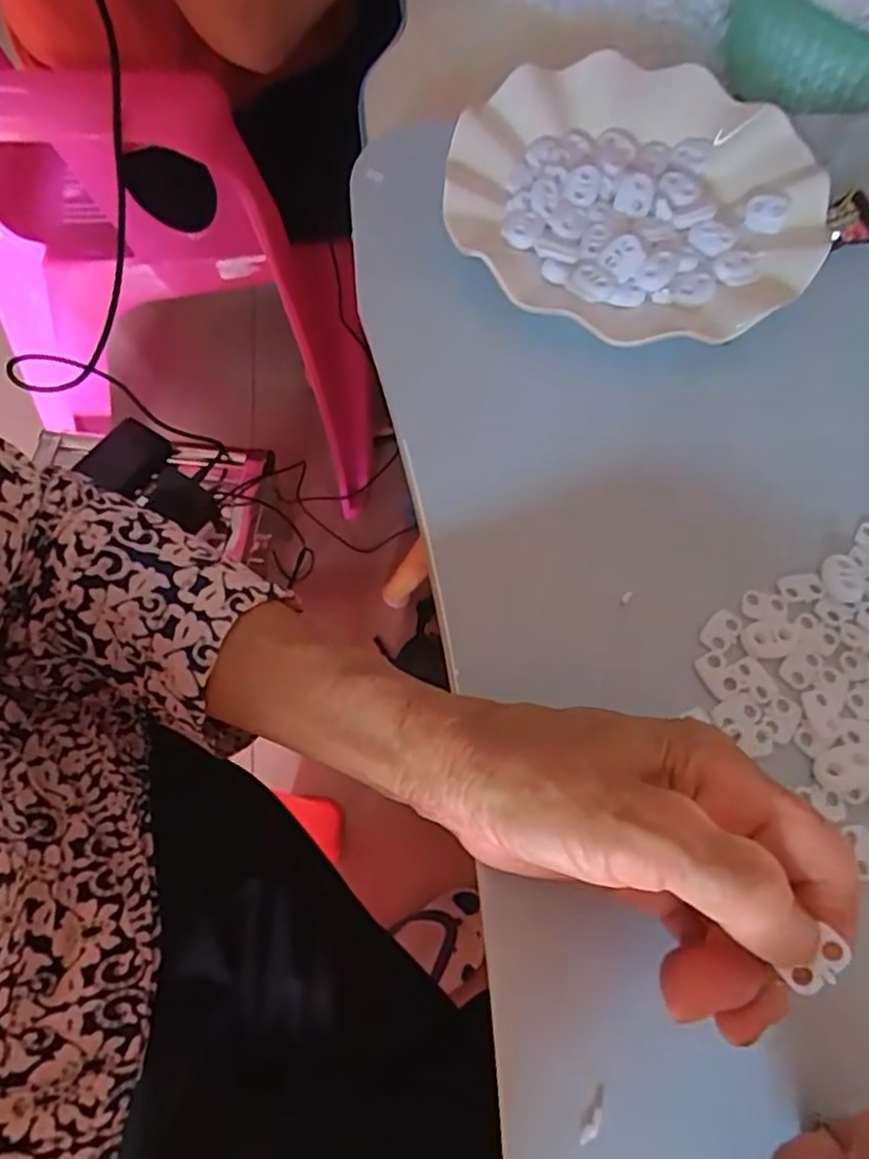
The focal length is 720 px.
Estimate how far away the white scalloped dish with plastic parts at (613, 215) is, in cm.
35.5
